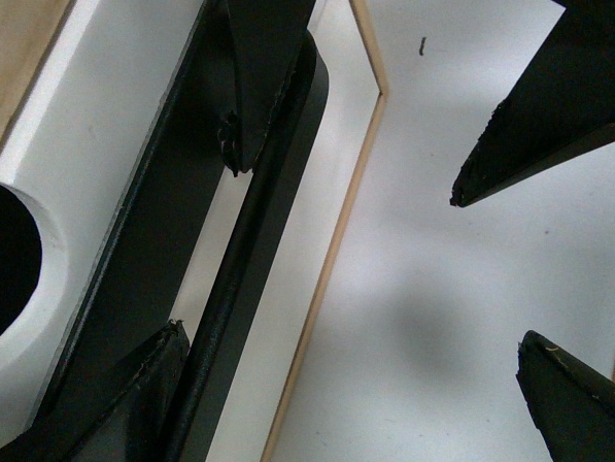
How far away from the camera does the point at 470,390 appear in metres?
0.221

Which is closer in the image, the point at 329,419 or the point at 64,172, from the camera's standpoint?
the point at 64,172

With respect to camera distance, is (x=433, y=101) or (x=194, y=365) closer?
(x=194, y=365)

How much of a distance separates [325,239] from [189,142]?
0.482 ft

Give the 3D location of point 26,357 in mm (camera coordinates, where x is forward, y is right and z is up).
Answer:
(92, -64, -29)

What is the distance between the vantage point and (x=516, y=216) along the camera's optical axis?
0.237m

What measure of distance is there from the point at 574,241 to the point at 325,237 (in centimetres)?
13.9

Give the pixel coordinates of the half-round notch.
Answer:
[4,259]

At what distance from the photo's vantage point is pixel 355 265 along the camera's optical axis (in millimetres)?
265

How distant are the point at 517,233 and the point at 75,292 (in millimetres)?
223

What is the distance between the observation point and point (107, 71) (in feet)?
0.309

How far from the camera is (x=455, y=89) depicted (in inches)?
10.81

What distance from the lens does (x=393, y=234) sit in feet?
0.860

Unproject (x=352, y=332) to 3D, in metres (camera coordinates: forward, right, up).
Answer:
(0.254, 0.028, -0.063)

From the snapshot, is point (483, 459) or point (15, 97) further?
point (483, 459)

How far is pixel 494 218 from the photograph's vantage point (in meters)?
0.241

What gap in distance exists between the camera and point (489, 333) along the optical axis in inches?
8.85

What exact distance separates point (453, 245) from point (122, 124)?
0.656 ft
